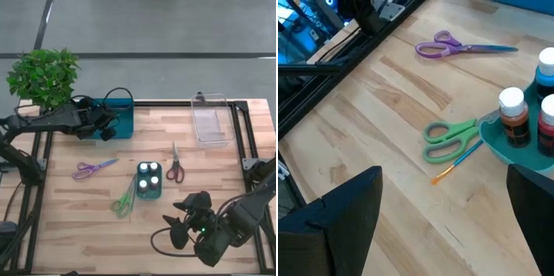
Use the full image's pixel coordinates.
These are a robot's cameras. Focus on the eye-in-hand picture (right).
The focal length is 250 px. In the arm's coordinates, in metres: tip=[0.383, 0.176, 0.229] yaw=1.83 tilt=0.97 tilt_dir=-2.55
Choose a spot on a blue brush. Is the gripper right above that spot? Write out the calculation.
Blue brush: pixel (456, 163)
Where the gripper would land: (522, 242)
Error right in the picture ~ -0.074 m
Error up in the picture ~ 0.116 m
Picture right, in the arm's axes = (cos(yaw), sin(yaw)) = (cos(1.83), sin(1.83)) = (-0.256, 0.967)
Picture up, in the arm's axes = (-sin(yaw), cos(yaw)) = (-0.967, -0.256)
Move = error right * picture right + error up * picture up = -0.074 * (-0.256, 0.967) + 0.116 * (-0.967, -0.256) = (-0.093, -0.101) m
Goal = tip + move = (0.383, 0.176) + (-0.093, -0.101) = (0.290, 0.075) m
Length of the move = sqrt((-0.093)**2 + (-0.101)**2) = 0.137 m
Lined up (within 0.02 m)? 0.137 >= 0.02, so no
